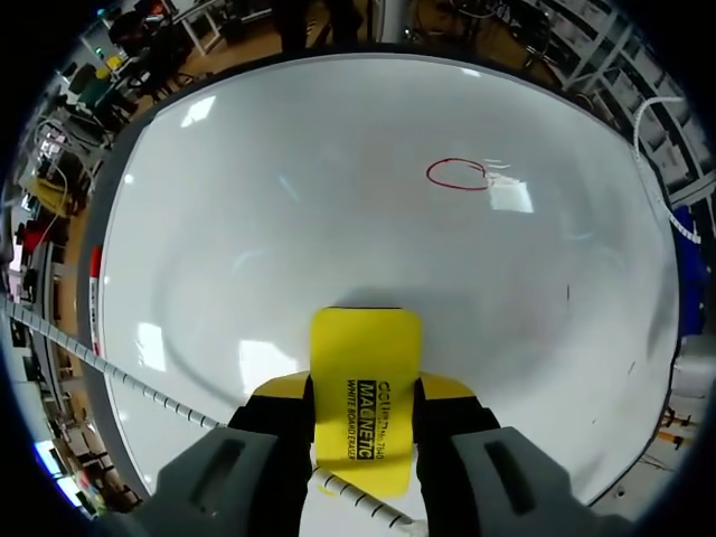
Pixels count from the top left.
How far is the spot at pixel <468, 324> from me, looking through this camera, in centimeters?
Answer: 12 centimeters
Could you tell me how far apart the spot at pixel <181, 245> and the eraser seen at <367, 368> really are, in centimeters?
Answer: 16 centimeters
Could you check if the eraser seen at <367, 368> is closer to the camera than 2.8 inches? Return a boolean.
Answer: false
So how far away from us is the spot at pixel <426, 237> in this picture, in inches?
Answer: 5 inches
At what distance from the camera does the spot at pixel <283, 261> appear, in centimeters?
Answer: 13 centimeters
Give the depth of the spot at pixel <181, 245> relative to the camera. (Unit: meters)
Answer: 0.14 meters
